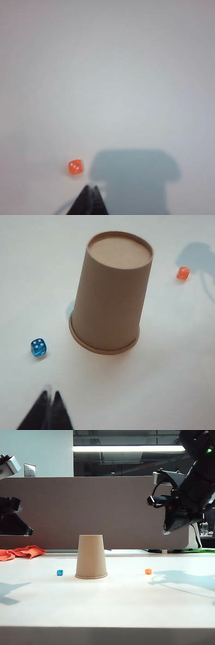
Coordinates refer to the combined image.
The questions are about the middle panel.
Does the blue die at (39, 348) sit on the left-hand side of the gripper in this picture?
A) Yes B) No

A

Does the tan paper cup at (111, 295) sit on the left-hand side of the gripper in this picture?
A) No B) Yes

A

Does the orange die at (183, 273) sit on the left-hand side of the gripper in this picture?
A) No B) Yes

A

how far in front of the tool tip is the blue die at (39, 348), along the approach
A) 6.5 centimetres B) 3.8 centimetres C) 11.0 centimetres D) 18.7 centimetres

C

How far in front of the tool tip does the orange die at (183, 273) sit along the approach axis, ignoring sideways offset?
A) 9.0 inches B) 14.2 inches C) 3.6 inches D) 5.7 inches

A

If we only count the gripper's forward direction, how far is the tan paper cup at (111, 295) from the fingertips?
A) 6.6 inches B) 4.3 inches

B

